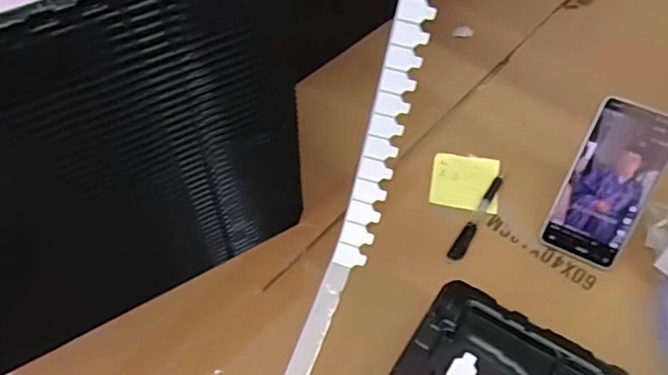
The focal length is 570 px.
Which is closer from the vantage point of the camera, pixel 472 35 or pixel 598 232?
pixel 598 232

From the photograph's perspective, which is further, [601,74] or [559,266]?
[601,74]

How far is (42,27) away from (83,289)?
1.236 ft

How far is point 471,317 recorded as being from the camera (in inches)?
18.56

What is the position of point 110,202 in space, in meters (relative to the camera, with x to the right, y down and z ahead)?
(-0.232, 0.016, 0.595)

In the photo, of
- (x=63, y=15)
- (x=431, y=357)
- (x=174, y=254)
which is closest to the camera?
(x=63, y=15)

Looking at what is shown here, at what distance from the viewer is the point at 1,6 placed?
346 mm

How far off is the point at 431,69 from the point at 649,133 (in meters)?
0.285

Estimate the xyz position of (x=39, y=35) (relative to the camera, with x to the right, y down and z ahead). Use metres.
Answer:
(-0.171, -0.088, 0.333)

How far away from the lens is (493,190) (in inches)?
25.27

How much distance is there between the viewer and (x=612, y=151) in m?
0.560

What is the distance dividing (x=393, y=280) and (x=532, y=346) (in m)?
0.151

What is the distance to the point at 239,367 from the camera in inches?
21.11

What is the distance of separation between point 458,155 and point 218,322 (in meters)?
0.332

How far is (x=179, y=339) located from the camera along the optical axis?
20.87 inches

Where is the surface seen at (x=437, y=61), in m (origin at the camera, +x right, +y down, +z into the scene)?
(0.137, -0.167, 0.760)

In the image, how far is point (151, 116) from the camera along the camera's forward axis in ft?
1.830

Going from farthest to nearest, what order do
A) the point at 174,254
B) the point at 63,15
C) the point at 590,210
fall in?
the point at 174,254, the point at 590,210, the point at 63,15

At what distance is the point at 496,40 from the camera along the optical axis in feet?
2.632

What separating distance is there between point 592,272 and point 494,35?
1.233ft

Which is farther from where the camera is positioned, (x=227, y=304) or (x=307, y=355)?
(x=227, y=304)

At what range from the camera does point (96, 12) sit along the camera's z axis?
0.331 metres

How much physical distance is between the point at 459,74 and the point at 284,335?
1.353ft
